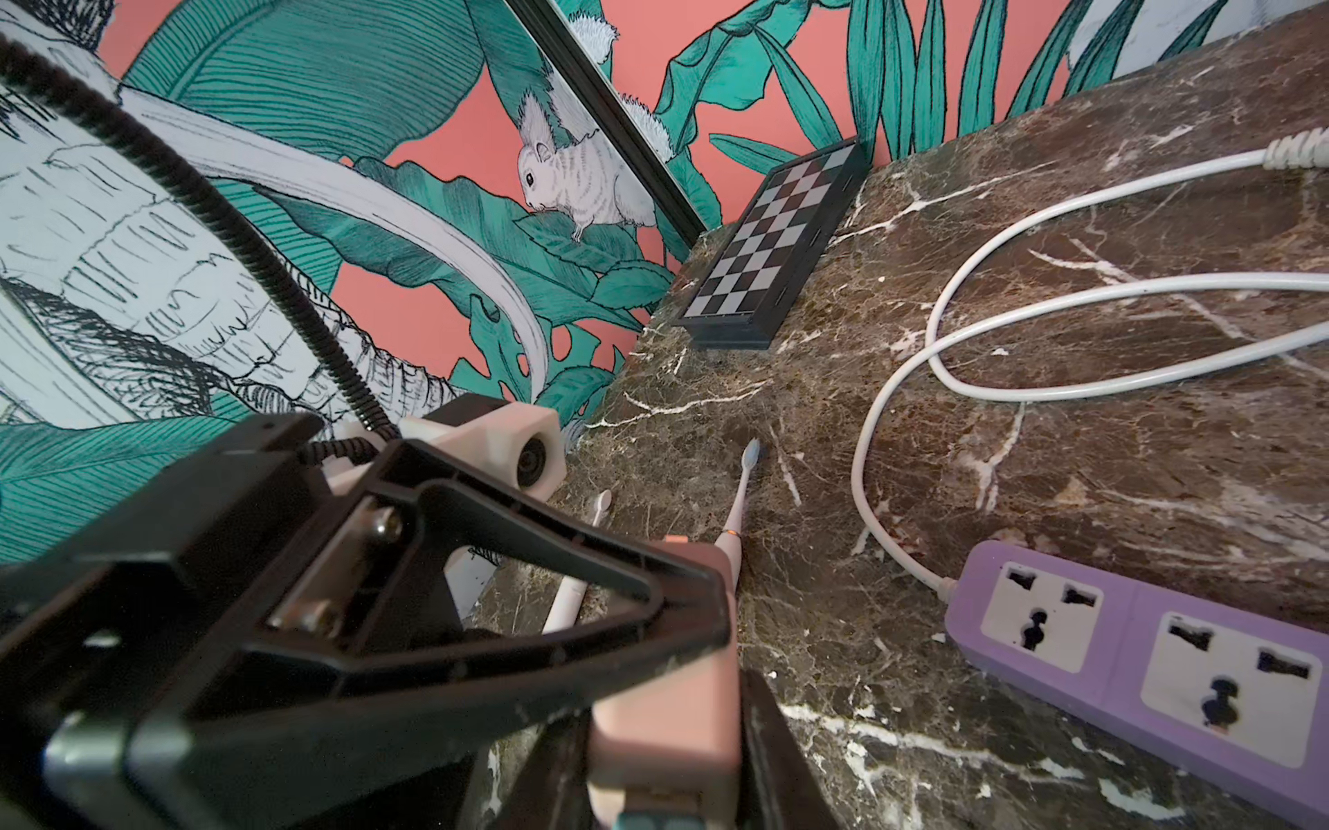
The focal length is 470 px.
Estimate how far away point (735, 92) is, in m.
0.57
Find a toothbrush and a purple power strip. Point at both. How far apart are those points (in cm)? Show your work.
Toothbrush: pixel (731, 531), depth ≈ 34.1 cm
Purple power strip: pixel (1197, 678), depth ≈ 15.5 cm
Offset across the image ≈ 12.8 cm
Depth offset = 34.1 - 15.5 = 18.6 cm
Straight-line distance = √(offset across the image² + depth offset²) = √(12.8² + 18.6²) = 22.6 cm
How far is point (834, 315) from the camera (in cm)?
42.4
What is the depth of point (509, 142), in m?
0.60
